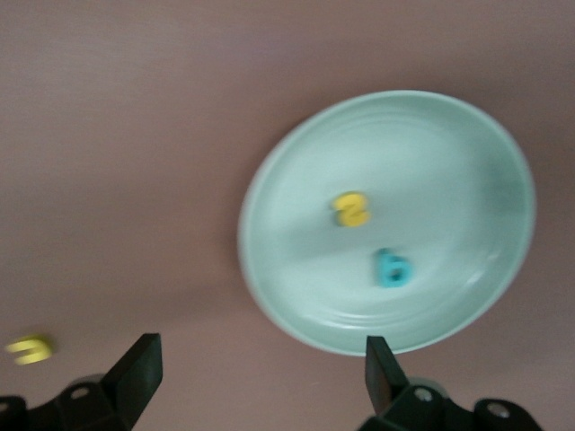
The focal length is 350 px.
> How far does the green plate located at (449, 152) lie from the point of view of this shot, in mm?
229 mm.
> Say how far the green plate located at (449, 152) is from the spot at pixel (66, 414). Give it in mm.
235 mm.
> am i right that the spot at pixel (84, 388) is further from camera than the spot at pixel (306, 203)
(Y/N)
N.
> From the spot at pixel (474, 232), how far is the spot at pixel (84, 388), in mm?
249 mm.
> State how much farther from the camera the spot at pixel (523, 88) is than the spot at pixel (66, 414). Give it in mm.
128 mm.
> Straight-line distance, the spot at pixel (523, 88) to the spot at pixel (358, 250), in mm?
153 mm.
